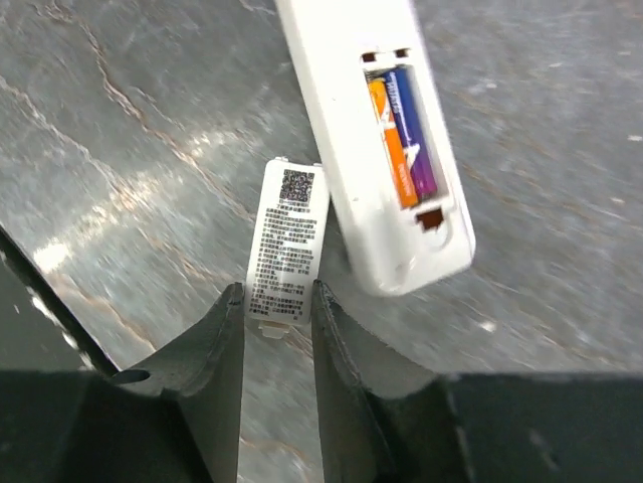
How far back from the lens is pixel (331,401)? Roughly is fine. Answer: 8 cm
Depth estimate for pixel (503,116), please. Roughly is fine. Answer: 18 cm
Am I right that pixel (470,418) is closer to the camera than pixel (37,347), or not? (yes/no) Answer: yes
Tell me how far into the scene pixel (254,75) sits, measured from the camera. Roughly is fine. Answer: 16 cm
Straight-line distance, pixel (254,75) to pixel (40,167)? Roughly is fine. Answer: 9 cm
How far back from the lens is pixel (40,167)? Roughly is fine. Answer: 15 cm
